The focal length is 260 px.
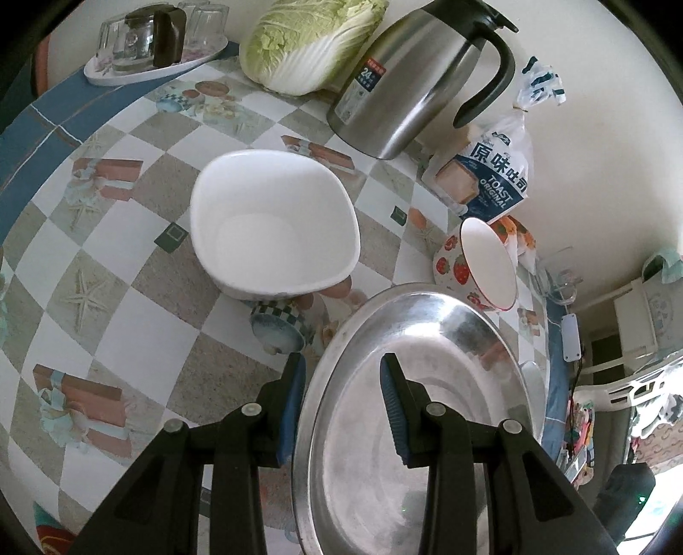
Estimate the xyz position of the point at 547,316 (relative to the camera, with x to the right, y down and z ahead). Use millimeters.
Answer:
(468, 51, 454)

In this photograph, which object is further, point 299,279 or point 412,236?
point 412,236

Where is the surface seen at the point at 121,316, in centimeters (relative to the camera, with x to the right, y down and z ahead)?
(-15.8, 1.7, 13.9)

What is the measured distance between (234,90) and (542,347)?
67.9cm

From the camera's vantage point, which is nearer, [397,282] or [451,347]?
[451,347]

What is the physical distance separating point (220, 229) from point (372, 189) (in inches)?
7.25

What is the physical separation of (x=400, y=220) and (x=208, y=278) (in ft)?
0.729

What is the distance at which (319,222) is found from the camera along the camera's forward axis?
200 mm

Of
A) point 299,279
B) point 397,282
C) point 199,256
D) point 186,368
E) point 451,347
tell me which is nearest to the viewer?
point 199,256

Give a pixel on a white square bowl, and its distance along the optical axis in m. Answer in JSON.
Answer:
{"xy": [273, 226], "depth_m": 0.219}

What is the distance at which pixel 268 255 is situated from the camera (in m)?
0.210

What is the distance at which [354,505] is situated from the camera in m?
0.109

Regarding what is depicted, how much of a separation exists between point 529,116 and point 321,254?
451 mm

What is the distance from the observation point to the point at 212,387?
158mm

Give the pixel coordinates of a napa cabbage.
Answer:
[312,43]

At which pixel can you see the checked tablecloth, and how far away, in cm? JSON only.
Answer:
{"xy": [128, 222], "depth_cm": 15.9}

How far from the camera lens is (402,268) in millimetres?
274

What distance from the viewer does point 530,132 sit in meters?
0.309

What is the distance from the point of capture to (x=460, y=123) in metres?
0.227

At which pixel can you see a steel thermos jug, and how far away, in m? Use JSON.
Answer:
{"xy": [410, 81], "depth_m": 0.222}

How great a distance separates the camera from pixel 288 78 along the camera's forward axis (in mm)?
247
